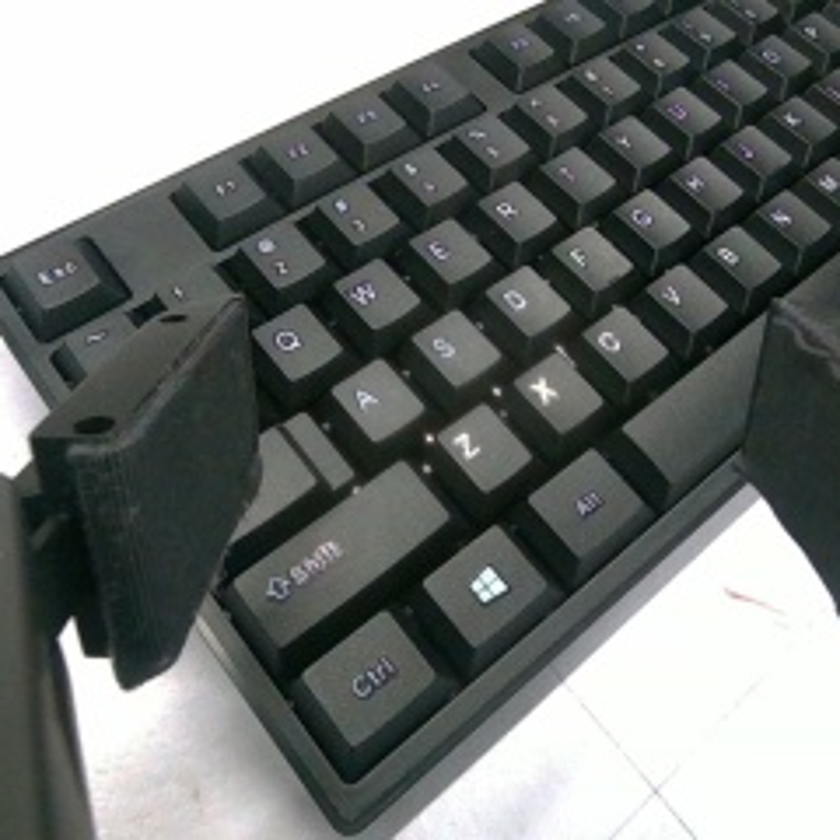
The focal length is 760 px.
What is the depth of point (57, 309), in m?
0.144
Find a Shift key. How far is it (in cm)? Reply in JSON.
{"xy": [313, 586], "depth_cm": 12.4}
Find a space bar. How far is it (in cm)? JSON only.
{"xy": [677, 442], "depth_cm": 14.4}
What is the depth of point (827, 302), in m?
0.164
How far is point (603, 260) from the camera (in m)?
0.161
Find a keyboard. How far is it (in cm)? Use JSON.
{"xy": [509, 236], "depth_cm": 16.1}
